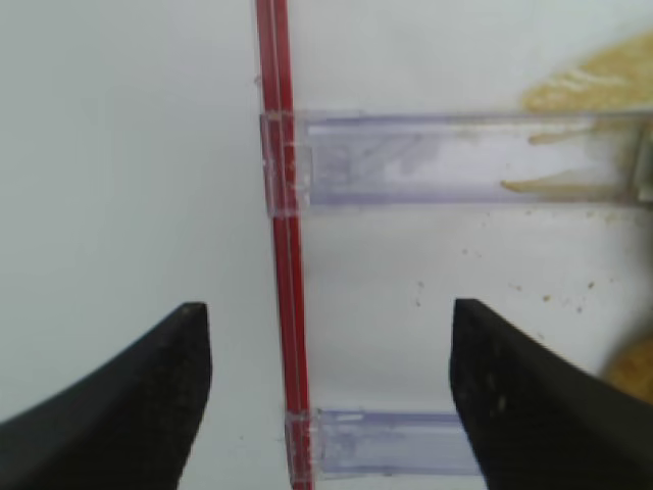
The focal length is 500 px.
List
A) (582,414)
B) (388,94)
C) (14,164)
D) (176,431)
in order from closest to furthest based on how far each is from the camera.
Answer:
(582,414), (176,431), (388,94), (14,164)

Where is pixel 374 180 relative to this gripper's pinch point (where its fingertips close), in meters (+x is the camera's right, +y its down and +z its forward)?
(0.017, -0.044, 0.071)

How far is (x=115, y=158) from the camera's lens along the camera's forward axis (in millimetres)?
196

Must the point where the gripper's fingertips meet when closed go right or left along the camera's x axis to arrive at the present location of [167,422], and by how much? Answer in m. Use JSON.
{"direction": "left", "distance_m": 0.031}

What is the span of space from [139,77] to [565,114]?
15.3cm

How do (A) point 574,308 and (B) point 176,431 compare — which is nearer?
(B) point 176,431

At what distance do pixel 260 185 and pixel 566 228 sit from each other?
0.120 meters

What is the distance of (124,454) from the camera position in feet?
0.244

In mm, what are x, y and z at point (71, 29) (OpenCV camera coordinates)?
(-90, -68, 177)

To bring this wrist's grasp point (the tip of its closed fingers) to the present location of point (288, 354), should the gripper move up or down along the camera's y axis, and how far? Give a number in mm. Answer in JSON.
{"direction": "down", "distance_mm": 32}

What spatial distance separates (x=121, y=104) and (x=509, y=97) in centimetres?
14.1

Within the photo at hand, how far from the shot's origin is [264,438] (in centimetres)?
24.8

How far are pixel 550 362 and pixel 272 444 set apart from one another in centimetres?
19.6

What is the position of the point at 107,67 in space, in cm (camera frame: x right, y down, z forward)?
(-7.9, -5.5, 18.2)

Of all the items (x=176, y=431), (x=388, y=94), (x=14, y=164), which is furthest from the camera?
(x=14, y=164)

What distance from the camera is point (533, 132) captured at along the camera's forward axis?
18.1cm

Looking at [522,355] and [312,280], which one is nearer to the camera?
[522,355]

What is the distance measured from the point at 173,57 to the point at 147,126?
0.028 metres

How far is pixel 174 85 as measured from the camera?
0.183 metres

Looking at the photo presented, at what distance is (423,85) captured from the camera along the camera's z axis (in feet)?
0.580

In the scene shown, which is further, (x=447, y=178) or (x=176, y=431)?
(x=447, y=178)

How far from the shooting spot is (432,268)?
0.205 m

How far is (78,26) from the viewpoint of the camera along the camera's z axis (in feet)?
0.580

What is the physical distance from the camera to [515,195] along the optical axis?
190mm

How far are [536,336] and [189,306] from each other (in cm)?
15.9

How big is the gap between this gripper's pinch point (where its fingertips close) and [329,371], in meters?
0.116

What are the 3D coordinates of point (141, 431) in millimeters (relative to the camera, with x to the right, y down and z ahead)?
(-30, 34, 81)
